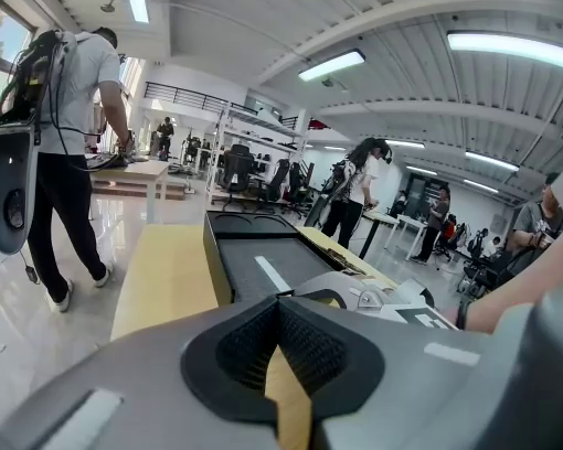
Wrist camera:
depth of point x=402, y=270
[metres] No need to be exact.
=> I'd say 13.37 metres.
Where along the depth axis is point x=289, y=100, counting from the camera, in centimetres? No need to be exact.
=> Close to 1770 centimetres.
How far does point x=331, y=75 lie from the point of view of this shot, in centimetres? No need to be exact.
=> 1187 centimetres from the camera.
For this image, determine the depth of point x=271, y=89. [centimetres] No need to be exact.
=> Around 1600 centimetres.
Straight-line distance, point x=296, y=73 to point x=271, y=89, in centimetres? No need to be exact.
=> I get 438 centimetres.
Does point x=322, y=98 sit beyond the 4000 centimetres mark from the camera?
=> No.
